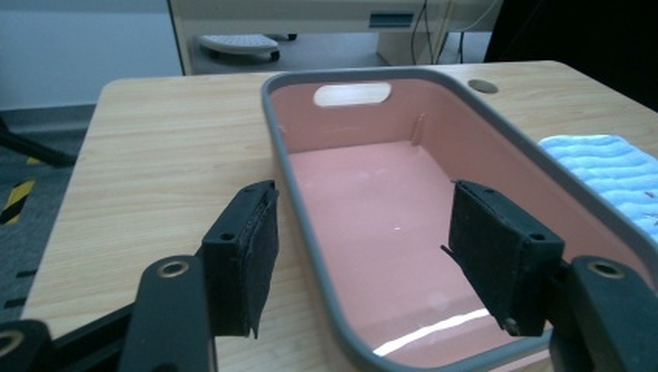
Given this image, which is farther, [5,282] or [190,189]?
[5,282]

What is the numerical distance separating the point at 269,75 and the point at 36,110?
1118 mm

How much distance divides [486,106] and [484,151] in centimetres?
4.0

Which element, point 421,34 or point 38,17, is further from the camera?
point 421,34

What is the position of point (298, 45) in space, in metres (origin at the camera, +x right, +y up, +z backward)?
(-0.187, 0.861, -2.056)

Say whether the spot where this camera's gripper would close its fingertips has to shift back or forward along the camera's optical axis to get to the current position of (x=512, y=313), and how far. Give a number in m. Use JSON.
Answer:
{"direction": "back", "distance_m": 0.040}

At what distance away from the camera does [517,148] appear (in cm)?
26.8

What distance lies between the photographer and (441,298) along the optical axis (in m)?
0.250

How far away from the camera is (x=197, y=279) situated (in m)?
0.063

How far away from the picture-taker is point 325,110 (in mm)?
344

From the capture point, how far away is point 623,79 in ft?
3.373

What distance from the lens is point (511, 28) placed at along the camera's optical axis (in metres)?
1.341

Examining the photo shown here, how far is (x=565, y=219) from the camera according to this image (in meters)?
0.235

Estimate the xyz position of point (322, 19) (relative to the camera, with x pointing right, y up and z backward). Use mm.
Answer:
(-31, 693, -1392)

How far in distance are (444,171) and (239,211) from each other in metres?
0.311

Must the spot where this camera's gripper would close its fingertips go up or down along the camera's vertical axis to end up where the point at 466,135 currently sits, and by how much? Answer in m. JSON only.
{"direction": "up", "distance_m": 0.056}

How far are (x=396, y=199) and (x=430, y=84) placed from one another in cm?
12.7

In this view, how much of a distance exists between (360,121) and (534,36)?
1.293 meters

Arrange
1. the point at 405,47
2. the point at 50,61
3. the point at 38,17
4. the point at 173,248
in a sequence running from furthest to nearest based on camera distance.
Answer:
1. the point at 405,47
2. the point at 50,61
3. the point at 38,17
4. the point at 173,248

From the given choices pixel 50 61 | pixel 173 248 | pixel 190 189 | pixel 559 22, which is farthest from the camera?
pixel 559 22

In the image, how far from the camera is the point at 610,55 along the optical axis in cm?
105.0

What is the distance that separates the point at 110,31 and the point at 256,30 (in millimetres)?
508

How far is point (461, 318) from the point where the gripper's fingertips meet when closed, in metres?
0.176

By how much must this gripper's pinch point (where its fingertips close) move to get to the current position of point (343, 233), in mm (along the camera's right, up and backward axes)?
(3, -33, -175)

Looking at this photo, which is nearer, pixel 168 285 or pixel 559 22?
pixel 168 285

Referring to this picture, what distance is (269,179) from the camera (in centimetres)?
33.3

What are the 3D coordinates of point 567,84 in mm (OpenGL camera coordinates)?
(414, 178, -582)
